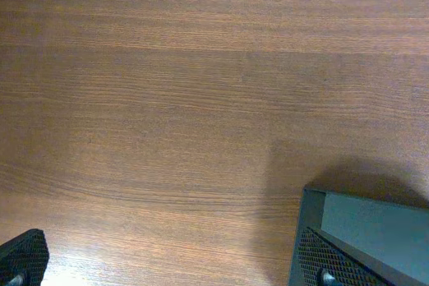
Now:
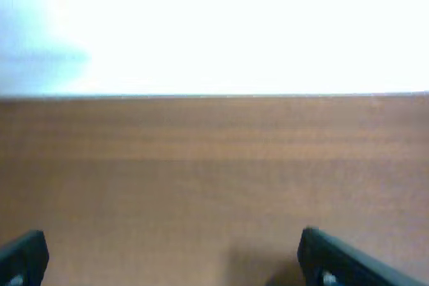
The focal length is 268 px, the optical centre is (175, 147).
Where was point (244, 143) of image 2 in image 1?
[300, 32]
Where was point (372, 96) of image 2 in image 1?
out of view
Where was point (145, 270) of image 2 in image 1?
[179, 167]
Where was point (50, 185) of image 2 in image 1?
[75, 76]
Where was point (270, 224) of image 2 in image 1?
[319, 127]
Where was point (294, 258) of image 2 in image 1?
[341, 163]
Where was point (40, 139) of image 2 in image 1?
[60, 23]
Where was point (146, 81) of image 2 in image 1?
out of view
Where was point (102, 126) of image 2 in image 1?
[129, 9]
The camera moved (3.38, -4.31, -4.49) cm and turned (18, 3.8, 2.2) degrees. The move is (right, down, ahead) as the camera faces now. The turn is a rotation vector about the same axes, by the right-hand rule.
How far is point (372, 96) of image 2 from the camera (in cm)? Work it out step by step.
Match in image 1: out of view, so can't triangulate
Depth ≈ 56.0 cm
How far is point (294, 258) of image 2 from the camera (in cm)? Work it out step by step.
Match in image 1: (341, 163)
Lens distortion: small
With the camera's turn undone = (341, 163) rotated by (-18, -3.8, -2.2) degrees = (329, 243)
Disparity in x = 329 - 294 = 35 px
Pixels from centre = 329 - 175 = 154 px
Depth = (focal length × move right - pixels from centre × move ahead) / disparity = (268 × 3.38 - 154 × (-4.49)) / 35 = (905.84 - (-691.46)) / 35 = 1597.3 / 35 = 45.6 cm
